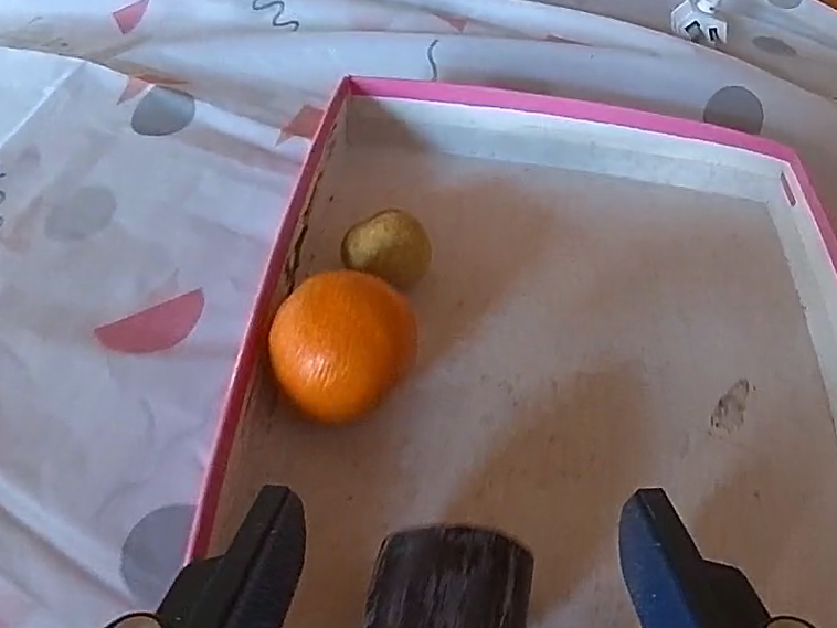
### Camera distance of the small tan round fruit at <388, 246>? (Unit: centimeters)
20.0 cm

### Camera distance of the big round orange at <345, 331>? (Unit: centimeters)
16.2 cm

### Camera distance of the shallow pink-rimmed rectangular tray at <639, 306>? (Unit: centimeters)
22.6 cm

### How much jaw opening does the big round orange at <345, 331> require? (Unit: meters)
0.038 m

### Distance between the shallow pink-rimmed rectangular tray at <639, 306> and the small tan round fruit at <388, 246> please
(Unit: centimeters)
8.8 cm

